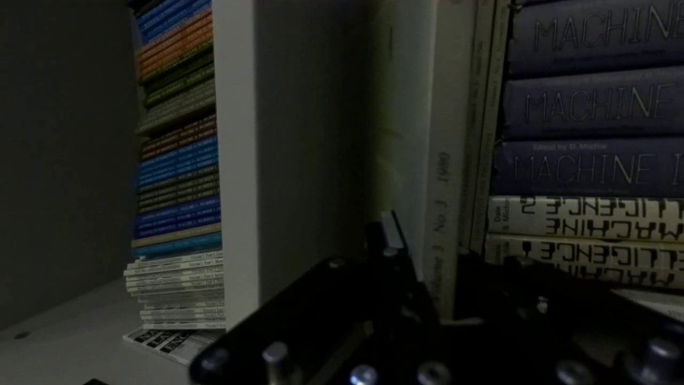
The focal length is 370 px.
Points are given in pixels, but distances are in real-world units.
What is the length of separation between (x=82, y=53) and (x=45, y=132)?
0.407 feet

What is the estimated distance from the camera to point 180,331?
0.422 metres

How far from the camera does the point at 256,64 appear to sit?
16.3 cm

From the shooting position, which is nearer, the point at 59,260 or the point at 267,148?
the point at 267,148

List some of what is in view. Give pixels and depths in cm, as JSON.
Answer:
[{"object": "slim pale book", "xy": [444, 224], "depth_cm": 10.7}]

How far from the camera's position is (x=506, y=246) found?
0.264 meters

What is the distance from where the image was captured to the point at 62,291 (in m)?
0.511

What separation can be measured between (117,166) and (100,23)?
20.9cm

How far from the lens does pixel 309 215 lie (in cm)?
22.2

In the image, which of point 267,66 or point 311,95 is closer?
point 267,66

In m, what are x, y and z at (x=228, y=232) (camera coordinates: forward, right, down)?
(0.188, -0.055, 0.021)

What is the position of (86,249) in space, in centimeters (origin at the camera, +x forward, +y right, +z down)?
(53.7, -36.7, 8.4)

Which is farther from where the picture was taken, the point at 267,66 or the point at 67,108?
the point at 67,108

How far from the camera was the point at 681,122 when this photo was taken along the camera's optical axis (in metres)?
0.212

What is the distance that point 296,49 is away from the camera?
0.188 metres

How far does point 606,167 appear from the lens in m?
0.230

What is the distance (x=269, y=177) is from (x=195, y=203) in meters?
0.201

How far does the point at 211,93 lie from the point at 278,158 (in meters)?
0.187
